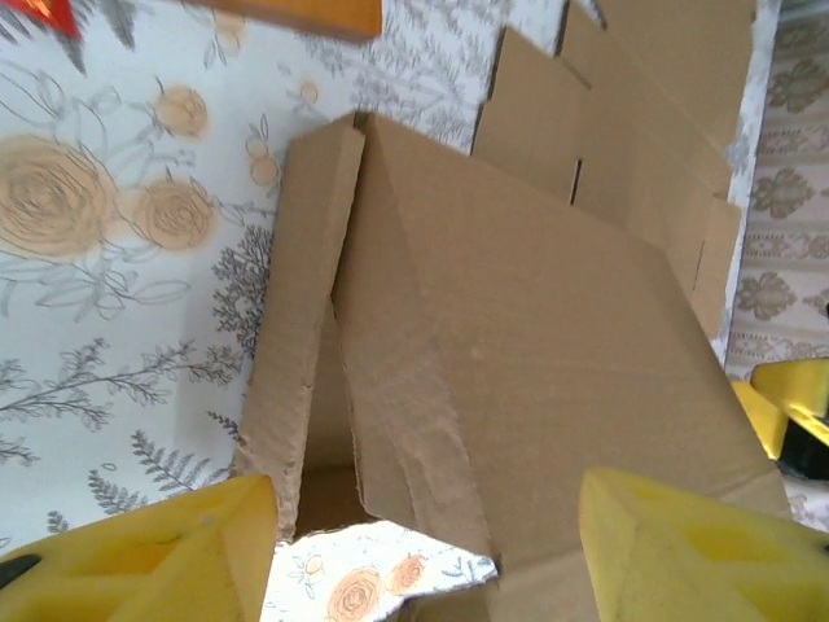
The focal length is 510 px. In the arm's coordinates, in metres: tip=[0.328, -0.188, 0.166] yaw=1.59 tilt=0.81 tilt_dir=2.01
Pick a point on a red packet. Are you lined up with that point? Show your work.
Red packet: at (61, 20)
Where the gripper would land, going straight down: (168, 360)
Error right in the picture: about -0.026 m
Error up in the picture: about 0.118 m
Picture right, in the arm's axes = (cos(yaw), sin(yaw)) = (cos(1.59), sin(1.59)) = (-0.019, 1.000)
Picture up, in the arm's axes = (-sin(yaw), cos(yaw)) = (-1.000, -0.019)
Move = error right * picture right + error up * picture up = -0.026 * (-0.019, 1.000) + 0.118 * (-1.000, -0.019) = (-0.118, -0.028) m
Target = tip + move = (0.328, -0.188) + (-0.118, -0.028) = (0.210, -0.216) m
Length of the move = sqrt((-0.118)^2 + (-0.028)^2) = 0.121 m
Lined up (within 0.02 m)? 0.121 >= 0.02, so no
